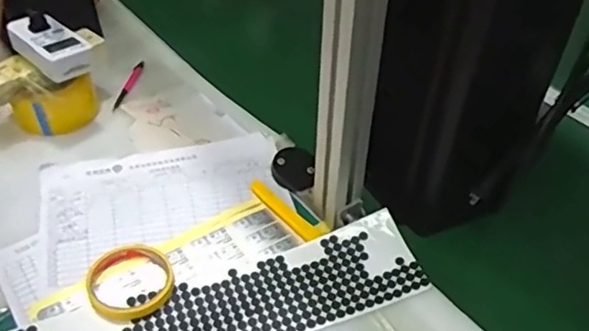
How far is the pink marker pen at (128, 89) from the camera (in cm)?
86.4
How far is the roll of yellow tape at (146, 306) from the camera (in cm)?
60.2
